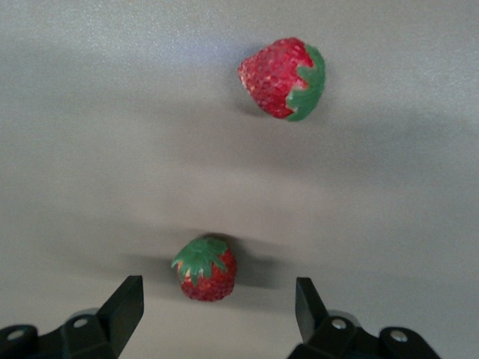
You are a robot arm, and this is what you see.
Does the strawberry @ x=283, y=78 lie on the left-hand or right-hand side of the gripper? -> right
